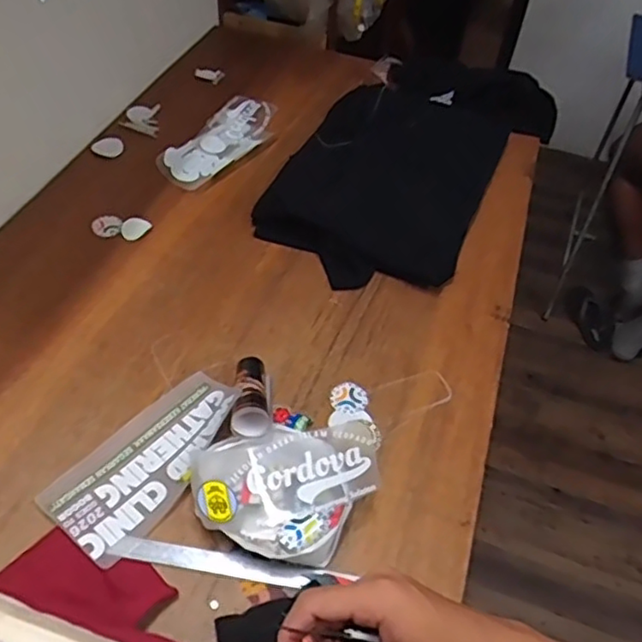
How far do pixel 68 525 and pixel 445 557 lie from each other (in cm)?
47.4

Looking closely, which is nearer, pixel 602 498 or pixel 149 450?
pixel 149 450

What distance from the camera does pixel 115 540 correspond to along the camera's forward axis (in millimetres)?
764

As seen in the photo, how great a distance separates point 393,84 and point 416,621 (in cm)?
134.7

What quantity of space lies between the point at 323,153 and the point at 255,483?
71.9 centimetres

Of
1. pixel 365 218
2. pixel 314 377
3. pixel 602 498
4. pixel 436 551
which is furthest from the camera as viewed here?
pixel 602 498

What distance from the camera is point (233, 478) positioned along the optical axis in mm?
801

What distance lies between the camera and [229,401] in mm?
856

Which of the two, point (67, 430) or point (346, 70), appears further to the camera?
point (346, 70)

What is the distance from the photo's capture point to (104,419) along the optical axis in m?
0.862

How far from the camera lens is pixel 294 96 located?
1446 mm

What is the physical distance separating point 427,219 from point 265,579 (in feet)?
2.193

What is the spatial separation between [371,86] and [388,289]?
63.3cm

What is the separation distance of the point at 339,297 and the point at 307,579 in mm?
474

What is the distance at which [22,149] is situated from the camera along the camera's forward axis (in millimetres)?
1126

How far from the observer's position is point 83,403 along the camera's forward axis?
880 millimetres

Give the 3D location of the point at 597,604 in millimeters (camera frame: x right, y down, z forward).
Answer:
(688, 705, 1545)

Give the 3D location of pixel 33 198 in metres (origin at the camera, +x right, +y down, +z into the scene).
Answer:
(-0.540, -0.231, 1.170)

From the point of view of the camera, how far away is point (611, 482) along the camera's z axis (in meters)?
1.776

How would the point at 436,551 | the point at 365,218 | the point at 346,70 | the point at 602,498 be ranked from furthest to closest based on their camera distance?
the point at 602,498, the point at 346,70, the point at 365,218, the point at 436,551

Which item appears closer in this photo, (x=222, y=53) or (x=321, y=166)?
(x=321, y=166)

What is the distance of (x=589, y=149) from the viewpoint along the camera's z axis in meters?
2.462

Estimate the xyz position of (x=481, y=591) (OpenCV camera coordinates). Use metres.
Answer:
(0.392, 0.660, 1.520)
